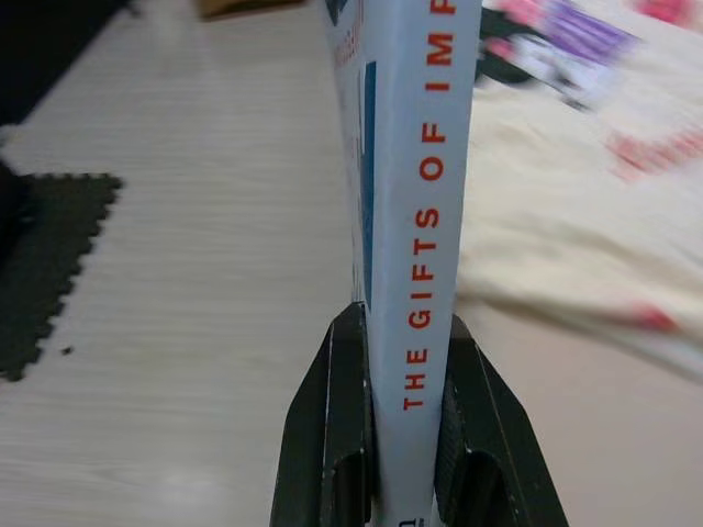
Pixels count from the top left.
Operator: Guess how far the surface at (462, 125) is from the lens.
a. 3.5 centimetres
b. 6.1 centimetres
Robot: b. 6.1 centimetres
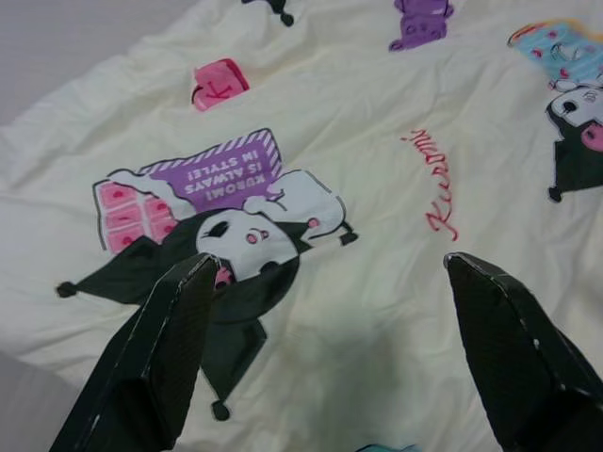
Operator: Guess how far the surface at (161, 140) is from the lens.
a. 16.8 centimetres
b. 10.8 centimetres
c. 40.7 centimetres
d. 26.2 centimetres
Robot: c. 40.7 centimetres
